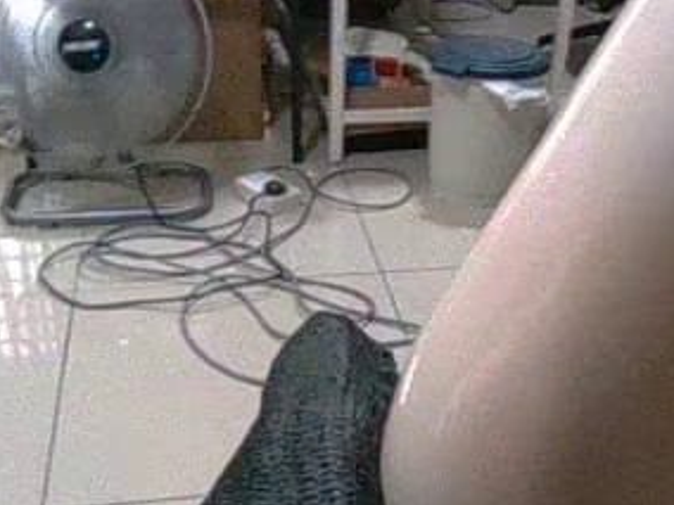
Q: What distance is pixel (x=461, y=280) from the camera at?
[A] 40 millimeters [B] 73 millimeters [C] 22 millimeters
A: [B] 73 millimeters
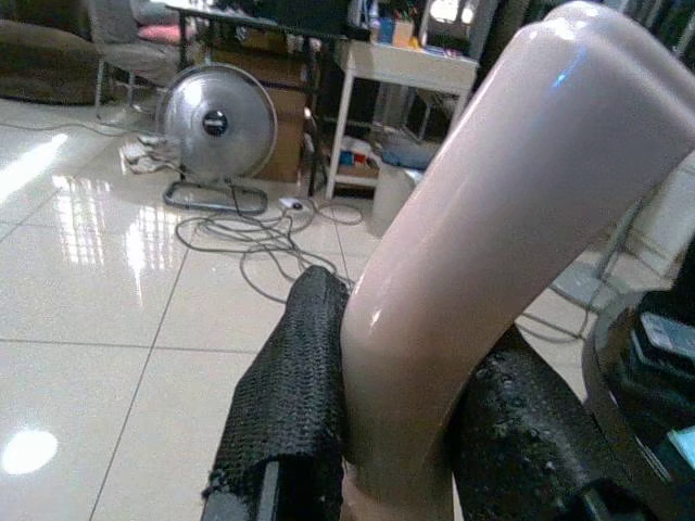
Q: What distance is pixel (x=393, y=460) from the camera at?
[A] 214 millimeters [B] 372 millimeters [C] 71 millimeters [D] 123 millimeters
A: [C] 71 millimeters
